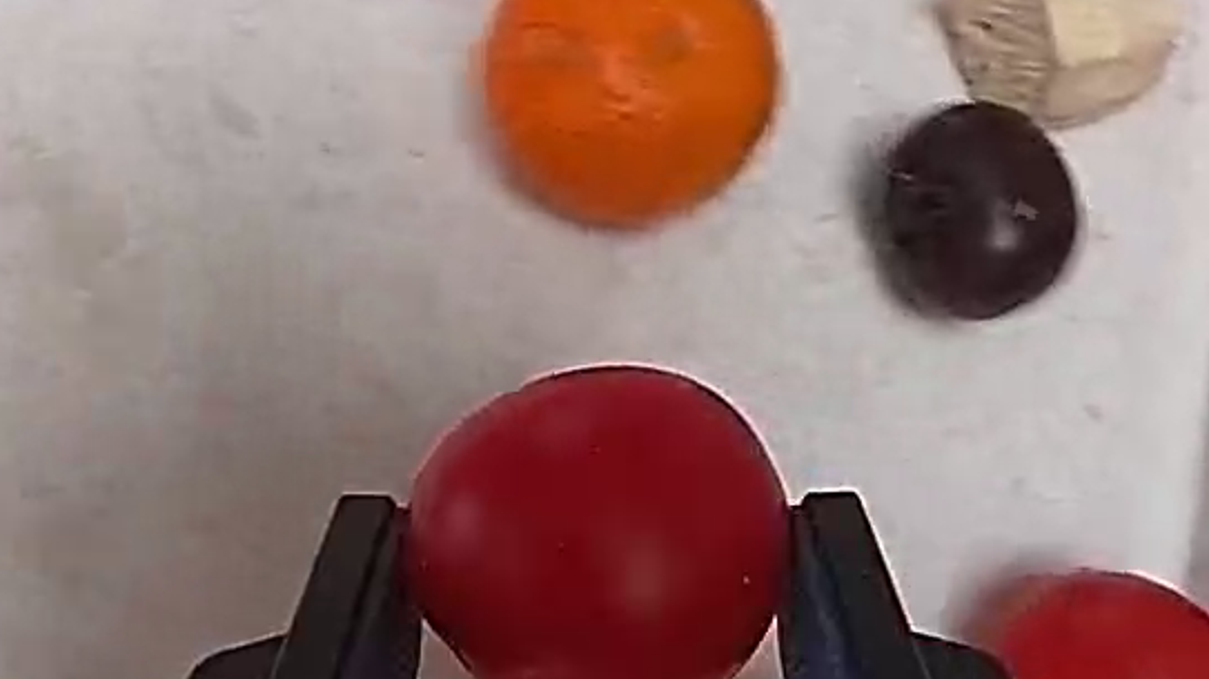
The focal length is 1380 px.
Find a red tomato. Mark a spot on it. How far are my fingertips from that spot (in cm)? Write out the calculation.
Where the fingertips would meet: pixel (592, 536), depth ≈ 13.1 cm
Red tomato: pixel (593, 550), depth ≈ 10.3 cm
Ahead = object depth − fingertip depth = 10.3 − 13.1 = -2.8 cm
Right of the fingertips ≈ 0.0 cm
Down from the fingertips ≈ -0.6 cm
Distance = √(ahead² + right² + down²) = √((-2.8)² + 0.0² + (-0.6)²) = 2.9 cm
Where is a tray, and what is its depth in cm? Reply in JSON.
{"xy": [74, 219], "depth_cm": 16.7}
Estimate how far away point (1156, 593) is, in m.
0.149
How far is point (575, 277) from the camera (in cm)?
17.6
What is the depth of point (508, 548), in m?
0.104
